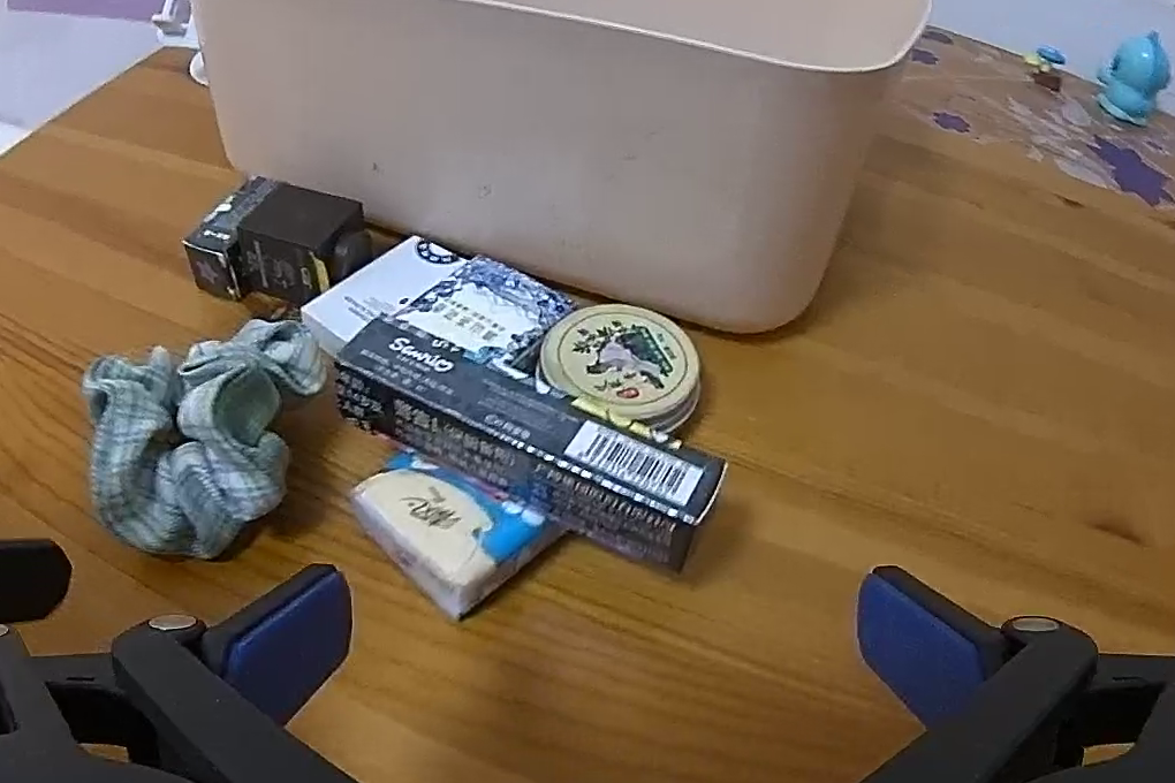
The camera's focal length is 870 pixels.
gripper opening for the long dark box at (624, 492): 2.8 cm
the blue patterned box at (491, 310) camera range: 29.3 cm
measured distance the long dark box at (624, 492) to the blue patterned box at (491, 310): 10.4 cm
